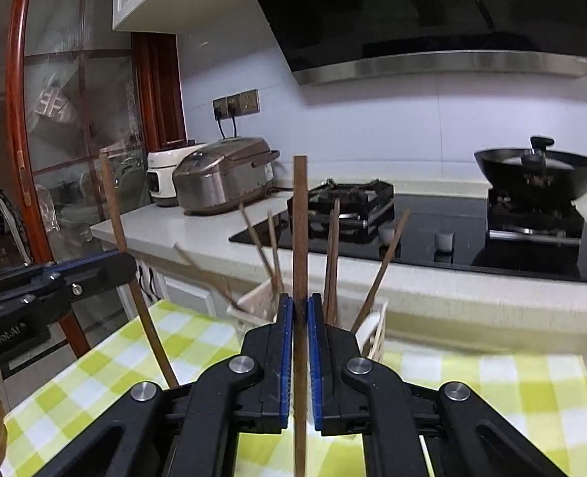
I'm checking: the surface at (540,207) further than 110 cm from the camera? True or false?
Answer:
False.
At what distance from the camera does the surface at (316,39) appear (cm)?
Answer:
77.4 cm.
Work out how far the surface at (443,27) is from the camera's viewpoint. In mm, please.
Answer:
587 mm.
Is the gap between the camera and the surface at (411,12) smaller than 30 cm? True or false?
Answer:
False.
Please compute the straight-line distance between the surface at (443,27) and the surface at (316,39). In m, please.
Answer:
0.367 m.
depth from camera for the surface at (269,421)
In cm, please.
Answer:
6.6 cm.
